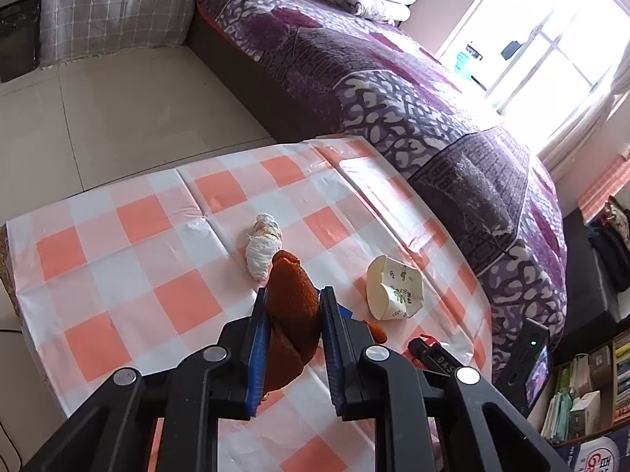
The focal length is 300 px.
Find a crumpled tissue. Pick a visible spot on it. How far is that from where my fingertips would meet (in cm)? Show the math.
Where the fingertips would meet: pixel (295, 302), depth: about 13.1 cm
Crumpled tissue: pixel (262, 245), depth: about 33.3 cm
Ahead = object depth - fingertip depth = 33.3 - 13.1 = 20.2 cm
Right of the fingertips: about -3.7 cm
Down from the fingertips: about -1.1 cm
Total distance = sqrt(ahead^2 + right^2 + down^2) = sqrt(20.2^2 + (-3.7)^2 + (-1.1)^2) = 20.6 cm
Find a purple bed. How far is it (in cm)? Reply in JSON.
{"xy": [374, 69], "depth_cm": 70.2}
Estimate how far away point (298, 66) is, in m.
0.72
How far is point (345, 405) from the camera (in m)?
0.06
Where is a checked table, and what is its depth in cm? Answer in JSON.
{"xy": [118, 243], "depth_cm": 28.7}
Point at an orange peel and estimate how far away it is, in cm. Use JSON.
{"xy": [289, 320], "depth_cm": 10.2}
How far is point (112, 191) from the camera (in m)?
0.32
